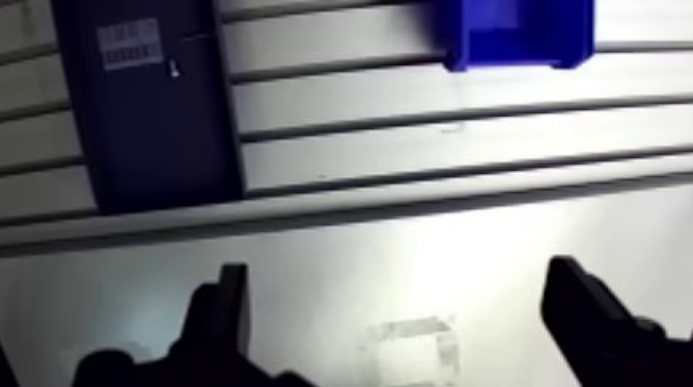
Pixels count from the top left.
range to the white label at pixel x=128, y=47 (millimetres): 452
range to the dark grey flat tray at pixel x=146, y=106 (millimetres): 472
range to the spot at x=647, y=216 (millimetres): 538
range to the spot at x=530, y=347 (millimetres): 588
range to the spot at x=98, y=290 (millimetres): 528
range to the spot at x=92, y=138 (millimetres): 472
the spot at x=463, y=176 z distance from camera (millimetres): 523
